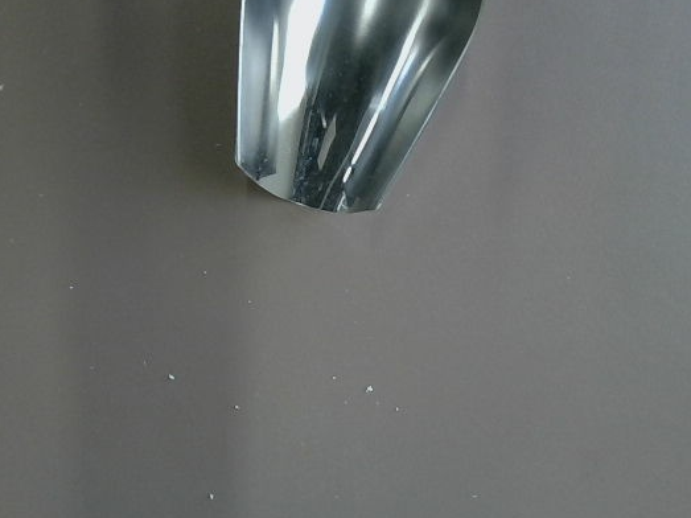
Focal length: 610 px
### For this photo, is the point at (427, 28) or the point at (385, 354) closer to the camera?
The point at (427, 28)

### How far does the camera sit from the point at (570, 371)? Give it in centimetres.
31.3 centimetres

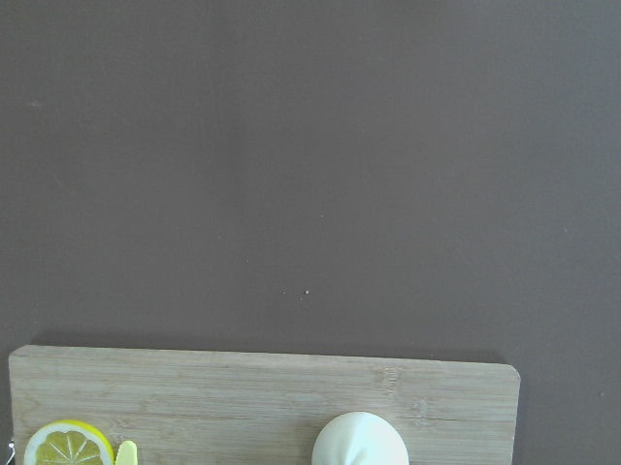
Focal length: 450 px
### How far does the camera sit from the point at (188, 120)? Give it in centimetres.
29.0 centimetres

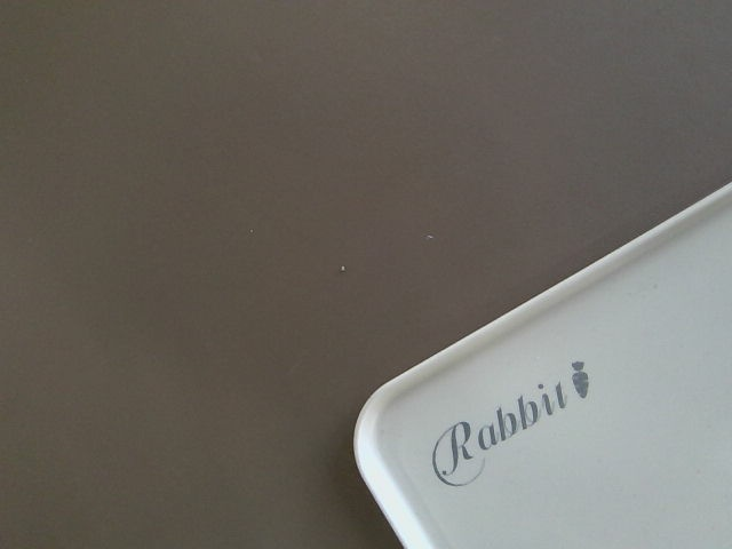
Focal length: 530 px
### How far does the camera sit from the point at (428, 288)? Give it in centimetres.
26.1 centimetres

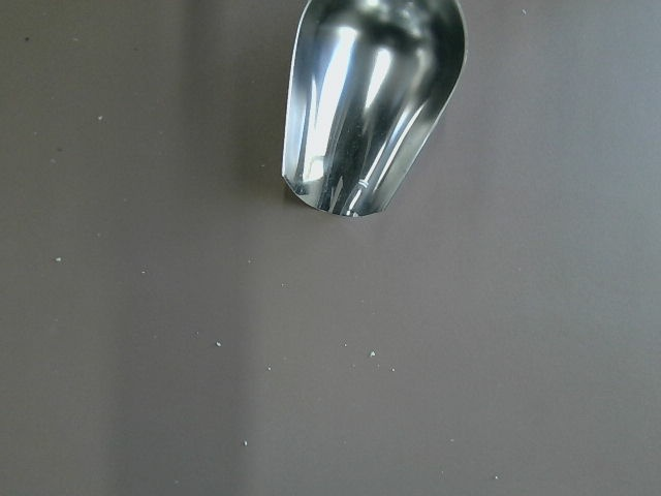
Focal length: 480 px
### How far does the camera sit from the point at (215, 111)? Give it in centimetres.
31.1 centimetres

